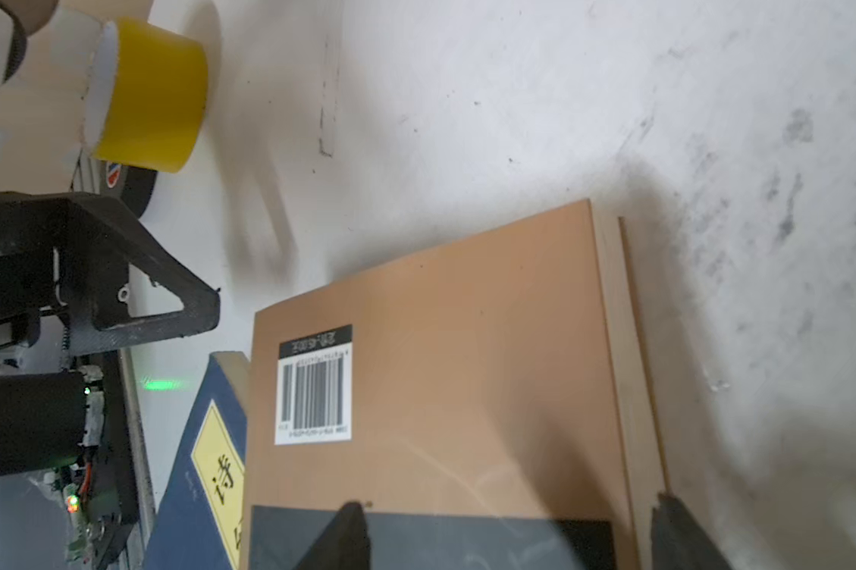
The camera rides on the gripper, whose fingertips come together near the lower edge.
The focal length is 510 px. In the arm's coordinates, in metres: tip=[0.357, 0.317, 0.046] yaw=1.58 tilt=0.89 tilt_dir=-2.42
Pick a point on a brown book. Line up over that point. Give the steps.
Brown book: pixel (449, 389)
Where the gripper would land: (540, 515)
Gap right in the picture ~ -0.027 m
Gap up in the picture ~ 0.021 m
Picture right, in the arm's axes = (cos(yaw), sin(yaw)) = (cos(1.58), sin(1.58)) = (-0.009, 1.000)
Picture up, in the arm's axes = (-sin(yaw), cos(yaw)) = (-1.000, -0.009)
Move = gap right * picture right + gap up * picture up = -0.027 * (-0.009, 1.000) + 0.021 * (-1.000, -0.009) = (-0.021, -0.027) m
Goal = tip + move = (0.357, 0.317) + (-0.021, -0.027) = (0.336, 0.290) m
Length of the move = sqrt((-0.021)**2 + (-0.027)**2) = 0.034 m
Lined up to begin with (within 0.02 m)? 0.034 >= 0.02, so no
